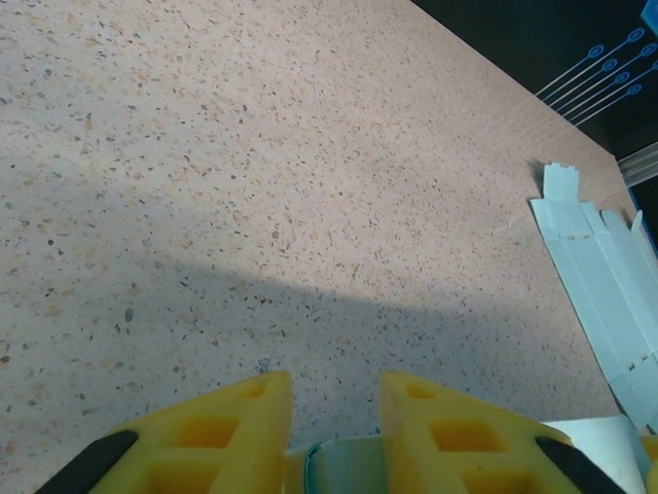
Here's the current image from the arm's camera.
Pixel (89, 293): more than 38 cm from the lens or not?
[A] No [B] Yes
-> [A] No
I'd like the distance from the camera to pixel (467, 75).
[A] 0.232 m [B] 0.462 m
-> [B] 0.462 m
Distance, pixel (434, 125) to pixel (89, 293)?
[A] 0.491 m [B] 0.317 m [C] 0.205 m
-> [B] 0.317 m
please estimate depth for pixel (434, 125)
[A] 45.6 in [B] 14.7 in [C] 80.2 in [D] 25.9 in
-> [B] 14.7 in
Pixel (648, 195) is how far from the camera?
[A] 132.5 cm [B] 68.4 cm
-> [B] 68.4 cm
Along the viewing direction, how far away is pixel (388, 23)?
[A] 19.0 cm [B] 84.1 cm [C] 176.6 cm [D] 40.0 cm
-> [D] 40.0 cm
